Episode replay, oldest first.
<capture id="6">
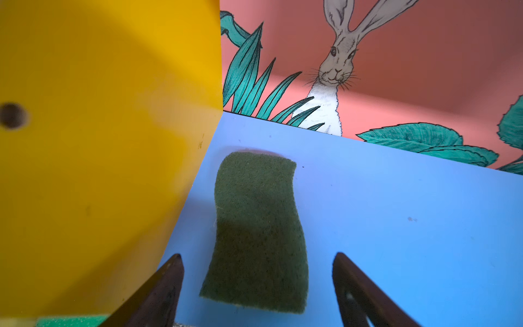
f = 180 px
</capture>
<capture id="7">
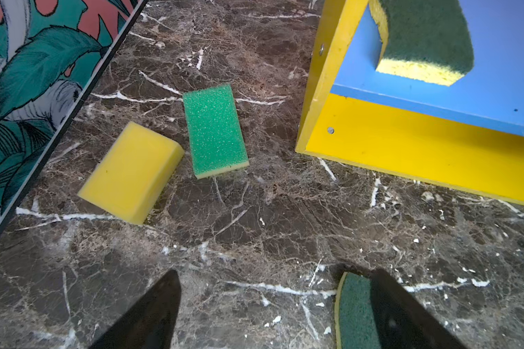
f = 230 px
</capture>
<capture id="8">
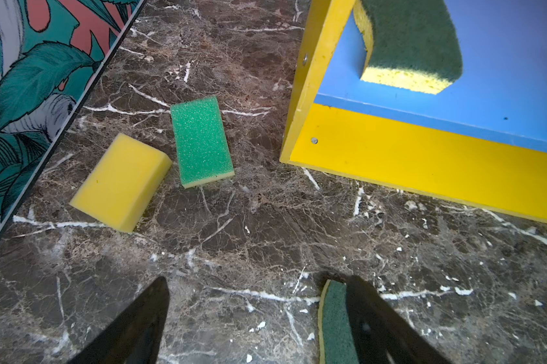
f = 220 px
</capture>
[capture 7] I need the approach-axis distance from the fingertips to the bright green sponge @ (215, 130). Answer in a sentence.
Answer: Along where the gripper points, the separation between its tips and the bright green sponge @ (215, 130) is 22.4 cm.
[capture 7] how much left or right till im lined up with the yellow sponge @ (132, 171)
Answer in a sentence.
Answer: Centering the tool tip on the yellow sponge @ (132, 171) calls for a sideways translation of 16.1 cm left.
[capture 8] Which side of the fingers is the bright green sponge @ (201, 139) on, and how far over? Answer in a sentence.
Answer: The off-center distance of the bright green sponge @ (201, 139) from the gripper centerline is 6.9 cm left.
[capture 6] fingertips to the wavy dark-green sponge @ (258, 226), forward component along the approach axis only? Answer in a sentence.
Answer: The approach-axis offset between the TCP and the wavy dark-green sponge @ (258, 226) is 4.2 cm.
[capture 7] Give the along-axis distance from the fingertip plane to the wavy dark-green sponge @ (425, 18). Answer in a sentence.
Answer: The axial distance from the jaws to the wavy dark-green sponge @ (425, 18) is 15.2 cm.
